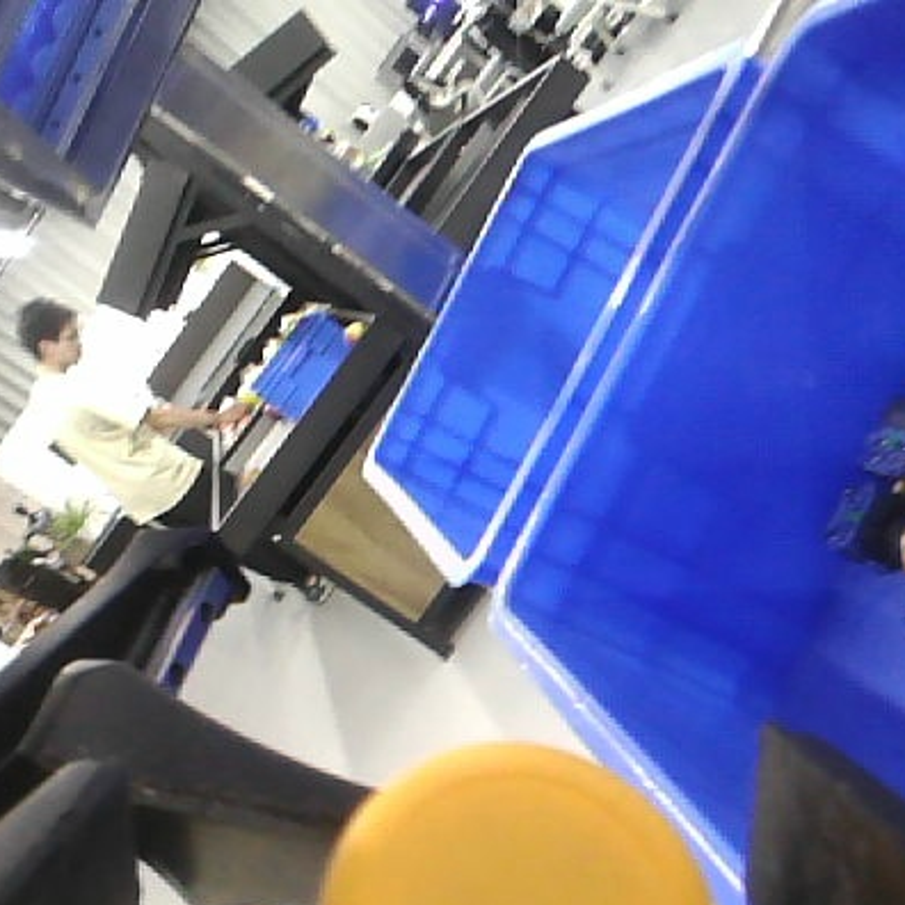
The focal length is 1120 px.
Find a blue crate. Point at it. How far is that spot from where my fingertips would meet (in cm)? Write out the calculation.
Where the fingertips would meet: pixel (447, 831), depth ≈ 11.7 cm
Blue crate: pixel (540, 309), depth ≈ 99.7 cm
Ahead = object depth − fingertip depth = 99.7 − 11.7 = 88.0 cm
Right of the fingertips ≈ 10.5 cm
Down from the fingertips ≈ -22.0 cm
Straight-line distance = √(ahead² + right² + down²) = √(88.0² + 10.5² + (-22.0)²) = 91.3 cm
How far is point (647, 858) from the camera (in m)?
0.108
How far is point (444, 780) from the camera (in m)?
0.111
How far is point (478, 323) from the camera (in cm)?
99.2
